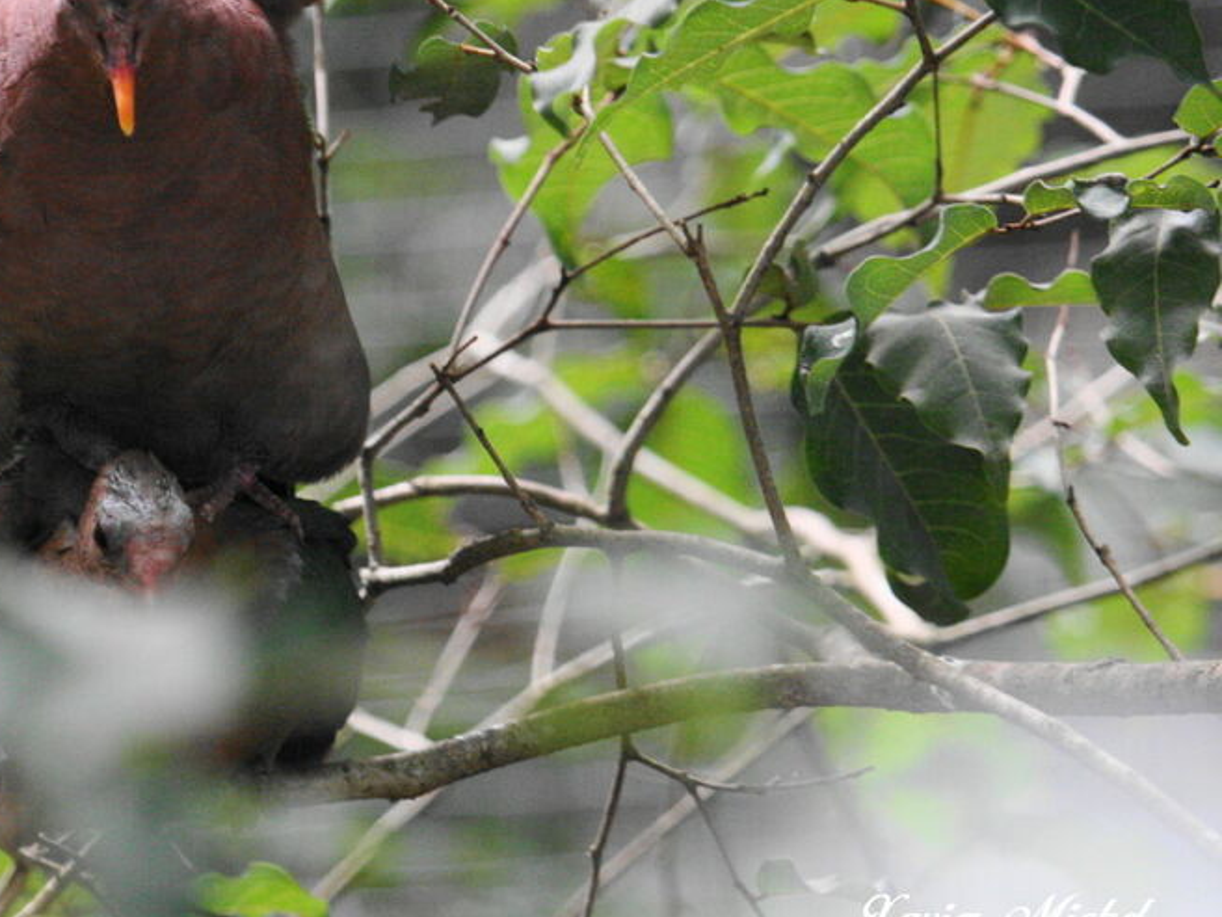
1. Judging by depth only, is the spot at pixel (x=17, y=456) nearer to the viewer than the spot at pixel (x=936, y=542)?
Nope
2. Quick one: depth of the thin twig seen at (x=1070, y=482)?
60 centimetres
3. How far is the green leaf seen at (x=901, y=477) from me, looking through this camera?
59 centimetres
